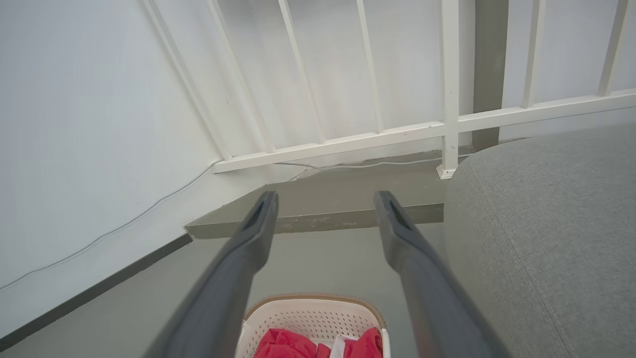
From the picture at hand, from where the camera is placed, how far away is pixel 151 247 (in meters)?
0.926

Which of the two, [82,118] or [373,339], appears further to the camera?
[82,118]

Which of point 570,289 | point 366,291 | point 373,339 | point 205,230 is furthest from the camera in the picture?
point 205,230

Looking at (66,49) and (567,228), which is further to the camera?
(66,49)

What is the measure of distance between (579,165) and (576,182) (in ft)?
0.121

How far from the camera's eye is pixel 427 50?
81.4 centimetres

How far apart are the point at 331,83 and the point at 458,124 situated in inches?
18.92

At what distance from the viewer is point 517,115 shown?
0.653 meters

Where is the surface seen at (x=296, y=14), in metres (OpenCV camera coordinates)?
(-0.077, -0.571, 0.836)

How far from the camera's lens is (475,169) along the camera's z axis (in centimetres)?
39.6

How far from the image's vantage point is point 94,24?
0.648 meters

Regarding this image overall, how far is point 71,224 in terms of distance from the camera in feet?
2.502

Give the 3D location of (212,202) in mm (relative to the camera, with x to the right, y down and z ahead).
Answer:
(-439, 102, 1001)

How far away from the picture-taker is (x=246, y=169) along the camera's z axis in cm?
103.3

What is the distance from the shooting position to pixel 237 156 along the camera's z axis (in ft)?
3.136

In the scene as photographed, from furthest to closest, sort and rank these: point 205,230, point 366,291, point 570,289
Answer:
1. point 205,230
2. point 366,291
3. point 570,289

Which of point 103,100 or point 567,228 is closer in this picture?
point 567,228

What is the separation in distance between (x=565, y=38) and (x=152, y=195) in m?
1.356

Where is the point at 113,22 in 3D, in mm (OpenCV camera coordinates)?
(-594, -450, 669)

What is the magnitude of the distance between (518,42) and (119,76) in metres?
1.217

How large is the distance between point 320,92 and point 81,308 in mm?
1184

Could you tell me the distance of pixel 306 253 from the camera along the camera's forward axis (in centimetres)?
76.4

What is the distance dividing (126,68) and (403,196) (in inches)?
37.02
